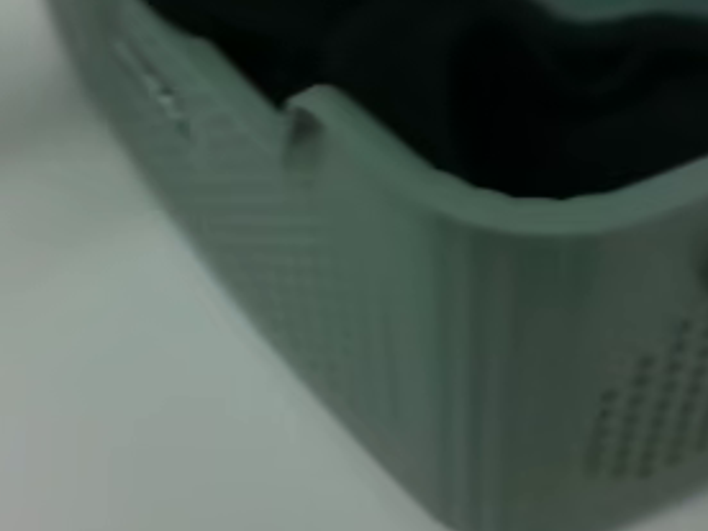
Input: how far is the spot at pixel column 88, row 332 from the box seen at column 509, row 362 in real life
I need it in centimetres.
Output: 19.9 cm
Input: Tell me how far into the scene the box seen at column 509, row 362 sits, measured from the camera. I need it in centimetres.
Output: 38.7 cm
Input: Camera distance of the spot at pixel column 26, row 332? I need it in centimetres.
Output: 53.9 cm
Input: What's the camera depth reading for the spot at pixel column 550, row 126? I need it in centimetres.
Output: 38.9 cm
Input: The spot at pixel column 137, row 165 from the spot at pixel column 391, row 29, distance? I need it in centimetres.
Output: 22.5 cm
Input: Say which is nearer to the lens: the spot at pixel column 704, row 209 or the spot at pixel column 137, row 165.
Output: the spot at pixel column 704, row 209
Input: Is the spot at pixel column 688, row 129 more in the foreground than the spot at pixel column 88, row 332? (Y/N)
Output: Y
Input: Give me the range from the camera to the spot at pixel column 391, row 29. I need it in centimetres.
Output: 36.7 cm
